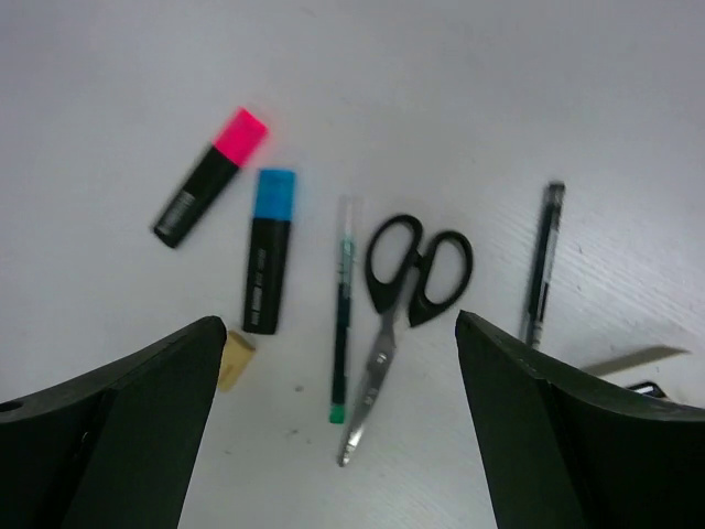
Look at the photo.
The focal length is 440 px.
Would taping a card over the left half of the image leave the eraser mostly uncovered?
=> no
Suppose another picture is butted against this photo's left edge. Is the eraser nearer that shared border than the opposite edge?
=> yes
